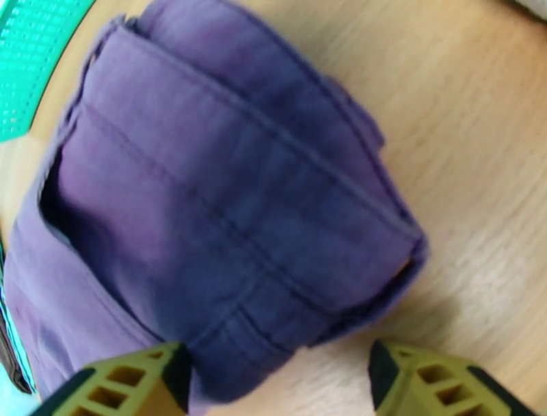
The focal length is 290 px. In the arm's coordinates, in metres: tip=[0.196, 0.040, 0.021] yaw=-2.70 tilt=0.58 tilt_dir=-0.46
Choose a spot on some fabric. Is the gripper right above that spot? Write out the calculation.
Fabric: pixel (228, 209)
Spot straight below the gripper: (287, 358)
Gap right in the picture ≈ -0.013 m
Gap up in the picture ≈ 0.050 m
Picture right, in the arm's axes = (cos(yaw), sin(yaw)) = (cos(-2.70), sin(-2.70)) = (-0.904, -0.427)
Picture up, in the arm's axes = (-sin(yaw), cos(yaw)) = (0.427, -0.904)
Move = gap right · picture right + gap up · picture up = -0.013 · (-0.904, -0.427) + 0.050 · (0.427, -0.904) = (0.033, -0.040) m
New position = tip + move = (0.196, 0.040) + (0.033, -0.040) = (0.229, 0.000) m
Length of the move = √(0.033² + (-0.040)²) = 0.052 m
Lined up (within 0.02 m)? 0.052 ≥ 0.02, so no
